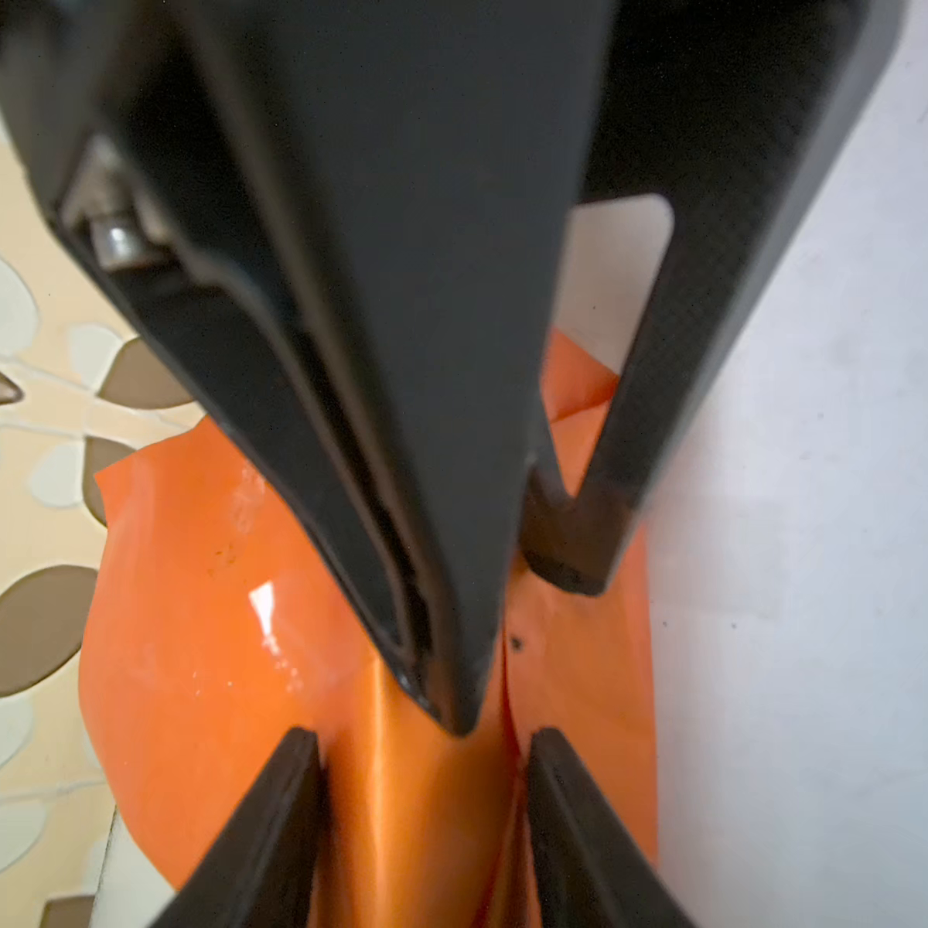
Figure out the distance from the fingertips to the glossy paper at (208,643). Use mm. A rough figure will do. Just the number.
74
